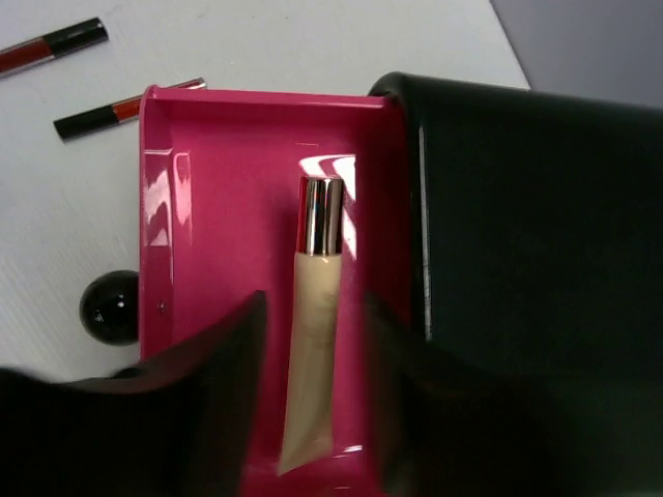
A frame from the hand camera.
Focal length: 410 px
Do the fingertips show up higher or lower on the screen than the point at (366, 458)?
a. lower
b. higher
b
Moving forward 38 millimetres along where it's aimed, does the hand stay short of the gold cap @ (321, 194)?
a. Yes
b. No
b
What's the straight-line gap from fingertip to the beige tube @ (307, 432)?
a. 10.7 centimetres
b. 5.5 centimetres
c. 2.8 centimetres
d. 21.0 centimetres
b
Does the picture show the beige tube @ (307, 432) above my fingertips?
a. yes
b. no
b
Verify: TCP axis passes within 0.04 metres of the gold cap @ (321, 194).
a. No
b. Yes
b
